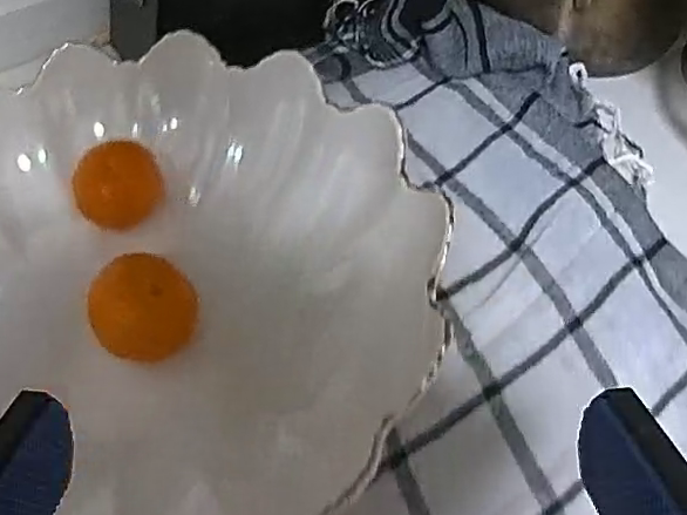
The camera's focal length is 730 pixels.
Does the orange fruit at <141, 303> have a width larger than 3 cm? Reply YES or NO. YES
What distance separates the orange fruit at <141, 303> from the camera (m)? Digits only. 0.291
